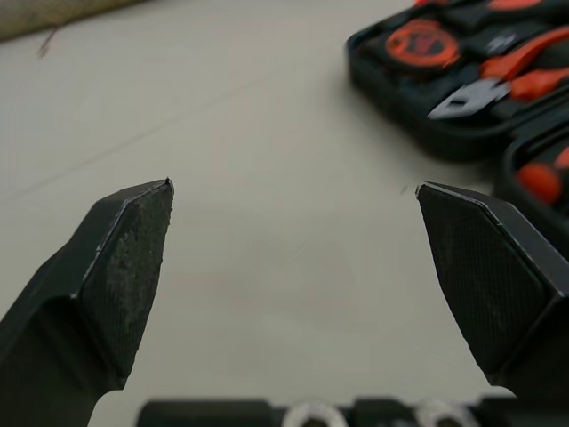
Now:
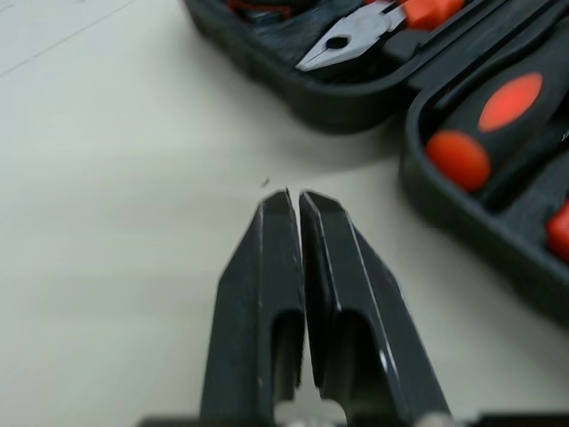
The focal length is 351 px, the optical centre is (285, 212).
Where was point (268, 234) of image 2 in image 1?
on the gripper
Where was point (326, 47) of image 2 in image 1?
[449, 106]
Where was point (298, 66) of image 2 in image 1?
[428, 115]
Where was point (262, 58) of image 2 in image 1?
[404, 107]
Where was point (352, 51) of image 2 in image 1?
[468, 110]
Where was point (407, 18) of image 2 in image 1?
[511, 92]
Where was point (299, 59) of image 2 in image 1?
[429, 111]
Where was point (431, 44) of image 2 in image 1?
[528, 111]
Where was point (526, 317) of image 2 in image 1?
out of view
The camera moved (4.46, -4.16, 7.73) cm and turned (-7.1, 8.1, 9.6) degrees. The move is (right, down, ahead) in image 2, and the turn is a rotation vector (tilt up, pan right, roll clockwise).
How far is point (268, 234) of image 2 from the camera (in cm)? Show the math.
Same point in image 1: it moves with the camera, so can't triangulate
Estimated depth: about 7.0 cm
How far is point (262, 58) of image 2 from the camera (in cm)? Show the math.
Same point in image 1: (404, 107)
Lens distortion: small
Corrected for the turn = (404, 107) rotated by (7.1, -8.1, -9.6) degrees = (333, 47)
Shift in x = 333 - 262 = 71 px
Pixels from centre = 333 - 285 = 48 px
Depth = (focal length * move right - pixels from centre * move ahead) / shift = (351 * 4.46 - 48 * 7.73) / 71 = (1565.46 - 371.04) / 71 = 1194.42 / 71 = 16.8 cm
